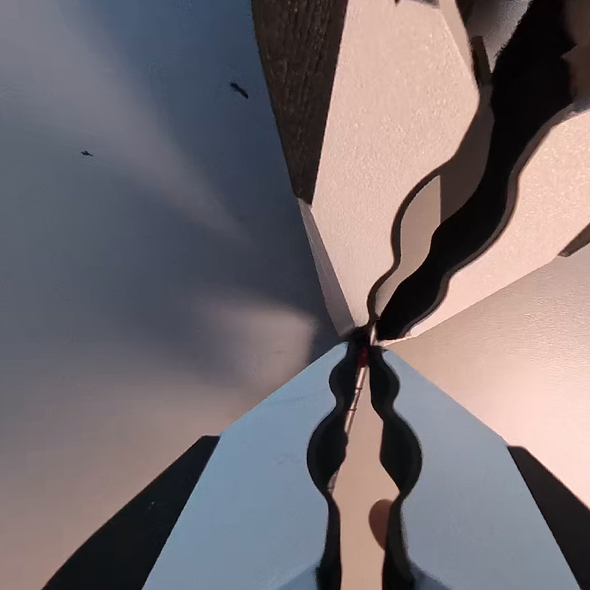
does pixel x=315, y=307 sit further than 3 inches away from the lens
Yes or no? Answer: yes
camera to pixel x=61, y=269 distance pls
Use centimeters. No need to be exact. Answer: About 16 centimeters.
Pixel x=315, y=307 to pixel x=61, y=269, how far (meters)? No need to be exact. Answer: roughly 0.08 meters
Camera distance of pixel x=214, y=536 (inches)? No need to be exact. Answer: Depth: 3 inches.
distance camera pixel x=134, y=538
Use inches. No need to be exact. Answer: About 3 inches.
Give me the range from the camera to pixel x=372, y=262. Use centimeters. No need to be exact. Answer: The depth is 12 centimeters.
